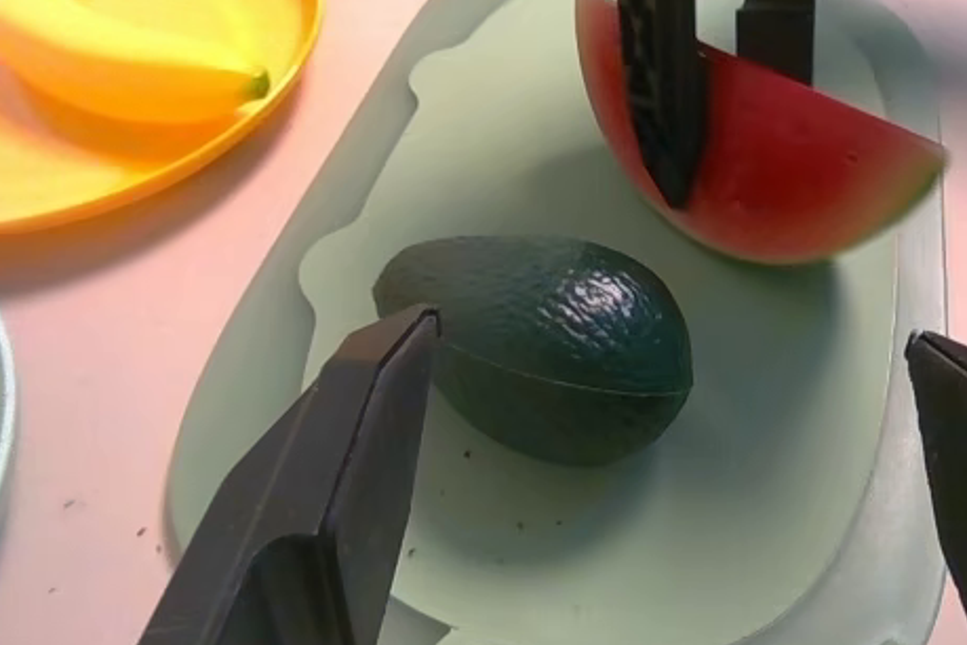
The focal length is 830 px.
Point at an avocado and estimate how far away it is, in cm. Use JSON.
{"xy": [565, 359], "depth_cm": 18.5}
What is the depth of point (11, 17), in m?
0.302
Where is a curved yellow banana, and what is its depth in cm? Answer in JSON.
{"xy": [114, 68], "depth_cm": 28.9}
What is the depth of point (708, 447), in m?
0.235
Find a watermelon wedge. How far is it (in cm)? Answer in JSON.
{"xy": [803, 173], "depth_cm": 22.6}
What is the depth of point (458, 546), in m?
0.215
